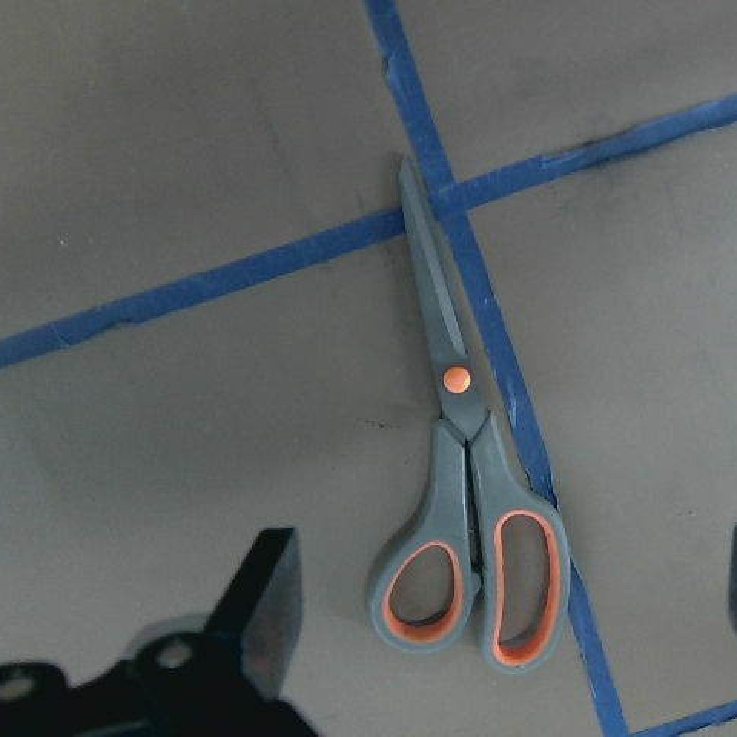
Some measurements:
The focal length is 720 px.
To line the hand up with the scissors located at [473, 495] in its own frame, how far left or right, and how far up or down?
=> left 1 centimeter, down 4 centimeters
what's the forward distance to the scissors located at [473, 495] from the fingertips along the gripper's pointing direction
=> ~12 centimeters
